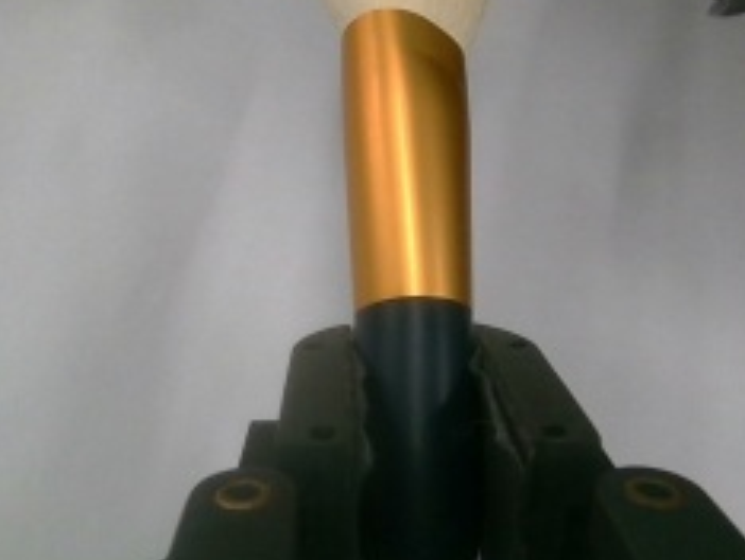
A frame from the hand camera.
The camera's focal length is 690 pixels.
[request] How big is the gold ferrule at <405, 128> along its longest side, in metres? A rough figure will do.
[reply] 0.04m
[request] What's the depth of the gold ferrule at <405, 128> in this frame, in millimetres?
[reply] 87mm
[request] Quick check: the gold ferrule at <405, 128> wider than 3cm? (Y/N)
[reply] N
